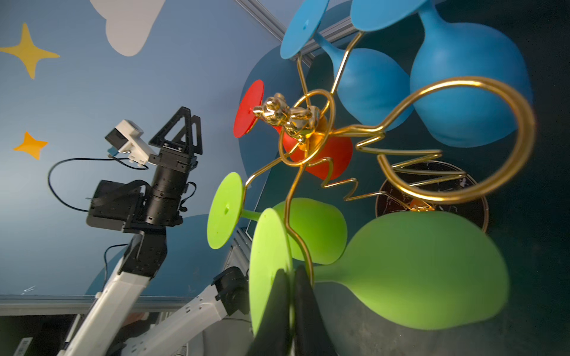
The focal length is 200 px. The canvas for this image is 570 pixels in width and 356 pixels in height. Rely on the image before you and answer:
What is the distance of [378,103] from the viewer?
0.25 metres

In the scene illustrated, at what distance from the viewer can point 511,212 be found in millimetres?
266

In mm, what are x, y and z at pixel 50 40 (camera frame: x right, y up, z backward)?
(-578, 278, -491)

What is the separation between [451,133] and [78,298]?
96.8cm

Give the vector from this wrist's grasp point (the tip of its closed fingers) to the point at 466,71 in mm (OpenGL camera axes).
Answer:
(138, 116, -59)

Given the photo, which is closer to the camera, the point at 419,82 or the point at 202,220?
the point at 419,82

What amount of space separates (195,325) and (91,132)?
0.55 meters

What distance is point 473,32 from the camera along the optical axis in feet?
0.49

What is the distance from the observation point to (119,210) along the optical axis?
13.32 inches

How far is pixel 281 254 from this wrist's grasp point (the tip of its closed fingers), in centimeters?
1.0

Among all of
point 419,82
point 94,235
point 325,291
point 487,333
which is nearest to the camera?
point 419,82

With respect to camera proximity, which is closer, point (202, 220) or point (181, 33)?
point (181, 33)

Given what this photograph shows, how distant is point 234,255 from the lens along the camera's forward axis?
78.5cm

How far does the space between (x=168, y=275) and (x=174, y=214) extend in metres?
0.50

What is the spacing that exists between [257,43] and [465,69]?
73.0 centimetres

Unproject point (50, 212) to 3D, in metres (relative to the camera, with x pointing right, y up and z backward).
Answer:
(-0.635, -0.126, -0.542)

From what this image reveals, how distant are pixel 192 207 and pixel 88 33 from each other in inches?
21.23

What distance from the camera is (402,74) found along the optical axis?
0.25 metres

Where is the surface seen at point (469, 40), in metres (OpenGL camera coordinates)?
(0.136, 0.085, -0.150)

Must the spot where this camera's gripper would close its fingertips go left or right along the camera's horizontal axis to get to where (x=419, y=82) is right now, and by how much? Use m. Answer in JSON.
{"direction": "right", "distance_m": 0.119}

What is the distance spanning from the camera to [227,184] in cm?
22.7

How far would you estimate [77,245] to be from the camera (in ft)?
1.91

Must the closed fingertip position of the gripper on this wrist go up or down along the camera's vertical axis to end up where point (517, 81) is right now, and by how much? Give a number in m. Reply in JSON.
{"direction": "up", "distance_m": 0.110}

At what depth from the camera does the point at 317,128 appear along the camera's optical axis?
0.17m

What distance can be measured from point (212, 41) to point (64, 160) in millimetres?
526

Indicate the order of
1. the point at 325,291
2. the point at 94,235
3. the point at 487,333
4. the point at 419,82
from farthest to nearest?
the point at 94,235 > the point at 325,291 > the point at 487,333 > the point at 419,82

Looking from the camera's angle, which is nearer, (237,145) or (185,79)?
(185,79)
